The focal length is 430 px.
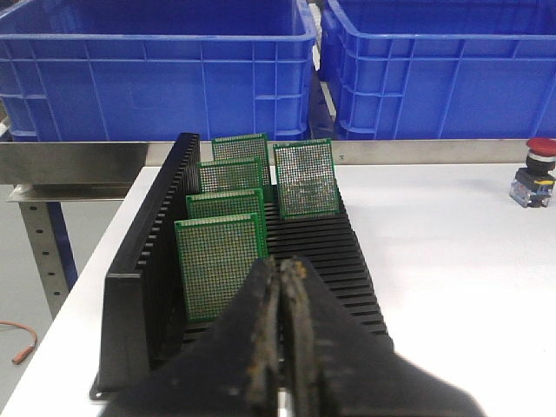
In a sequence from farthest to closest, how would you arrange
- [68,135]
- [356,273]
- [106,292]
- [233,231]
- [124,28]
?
[124,28] > [68,135] > [356,273] > [233,231] > [106,292]

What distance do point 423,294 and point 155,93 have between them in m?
0.39

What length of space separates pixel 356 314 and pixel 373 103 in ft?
1.10

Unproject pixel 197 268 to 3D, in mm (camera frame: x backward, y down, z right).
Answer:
(-309, 56, -58)

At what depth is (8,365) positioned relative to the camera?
1106 mm

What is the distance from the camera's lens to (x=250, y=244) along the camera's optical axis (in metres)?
0.31

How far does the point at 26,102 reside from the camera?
1.780ft

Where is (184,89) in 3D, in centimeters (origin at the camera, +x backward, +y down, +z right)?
(-54.4, -12.8, -11.9)

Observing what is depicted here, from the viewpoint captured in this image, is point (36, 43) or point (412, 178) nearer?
point (36, 43)

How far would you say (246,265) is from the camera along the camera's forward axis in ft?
1.01

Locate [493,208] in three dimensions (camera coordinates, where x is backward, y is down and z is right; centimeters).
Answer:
(-50.6, 2.1, 25.2)

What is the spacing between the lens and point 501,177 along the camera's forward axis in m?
0.58

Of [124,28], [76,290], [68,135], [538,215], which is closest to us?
[76,290]

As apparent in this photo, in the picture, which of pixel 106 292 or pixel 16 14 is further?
pixel 16 14

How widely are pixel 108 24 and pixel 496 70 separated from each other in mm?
631

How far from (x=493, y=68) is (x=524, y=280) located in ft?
0.93

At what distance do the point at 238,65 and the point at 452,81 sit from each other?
27.2 centimetres

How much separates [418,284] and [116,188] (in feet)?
1.42

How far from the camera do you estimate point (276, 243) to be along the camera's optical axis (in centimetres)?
39.0

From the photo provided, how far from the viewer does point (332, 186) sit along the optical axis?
0.42m

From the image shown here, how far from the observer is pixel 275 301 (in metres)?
0.10

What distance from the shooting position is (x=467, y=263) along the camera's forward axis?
16.42 inches

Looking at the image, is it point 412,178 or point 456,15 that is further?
point 456,15
